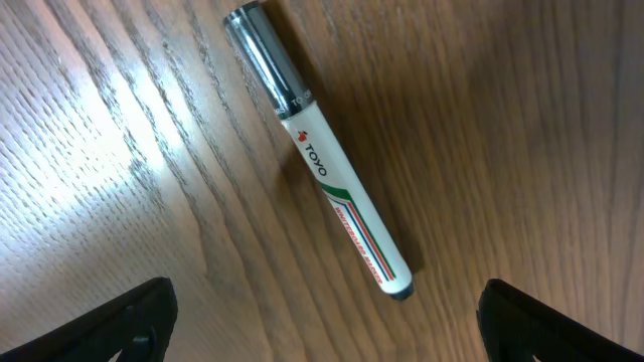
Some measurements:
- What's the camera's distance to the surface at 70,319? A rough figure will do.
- 17 cm.
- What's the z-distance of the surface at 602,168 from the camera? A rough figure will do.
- 15 cm.
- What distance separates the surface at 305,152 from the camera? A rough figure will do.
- 12 cm.
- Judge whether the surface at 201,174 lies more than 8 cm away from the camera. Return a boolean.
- True
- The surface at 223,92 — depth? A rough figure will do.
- 13 cm.
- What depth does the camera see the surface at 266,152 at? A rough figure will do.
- 14 cm.
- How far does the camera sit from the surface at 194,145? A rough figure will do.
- 13 cm.
